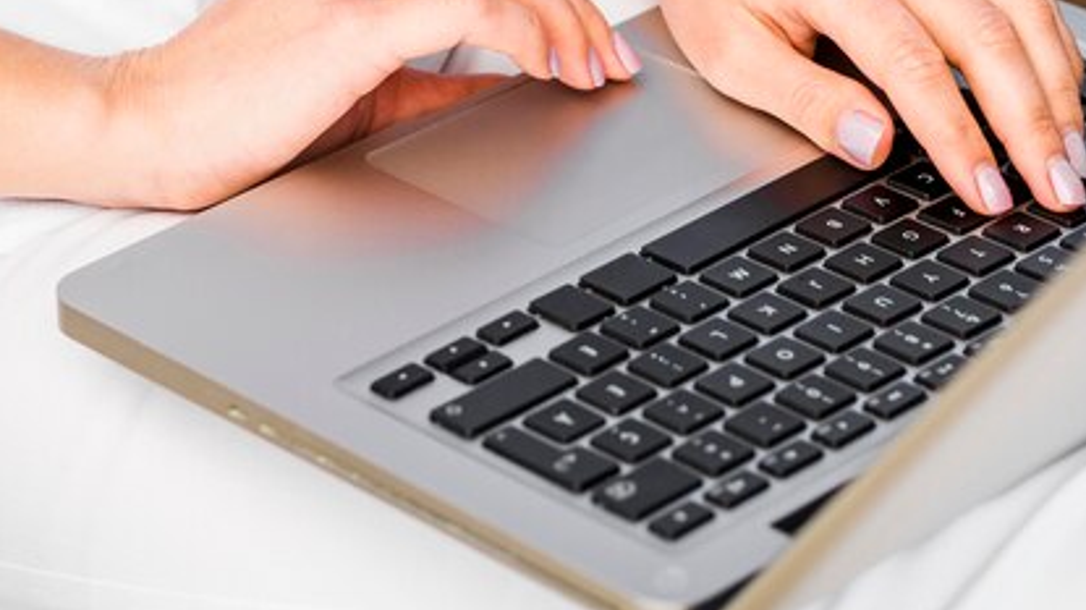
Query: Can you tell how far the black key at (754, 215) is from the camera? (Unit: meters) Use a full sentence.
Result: The camera is separated from the black key at (754, 215) by 1.297 m.
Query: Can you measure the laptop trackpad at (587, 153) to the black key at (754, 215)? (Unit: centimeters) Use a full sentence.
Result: The distance separating the laptop trackpad at (587, 153) and the black key at (754, 215) is roughly 6.5 cm.
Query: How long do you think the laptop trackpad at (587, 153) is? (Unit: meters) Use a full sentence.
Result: In real life, the laptop trackpad at (587, 153) is about 0.124 m long.
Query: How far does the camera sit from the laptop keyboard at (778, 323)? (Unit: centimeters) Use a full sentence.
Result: From the viewpoint of this photo, the laptop keyboard at (778, 323) is 123.8 cm away.
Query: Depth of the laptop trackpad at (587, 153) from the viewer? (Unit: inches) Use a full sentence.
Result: The laptop trackpad at (587, 153) is at a depth of 52.7 in.
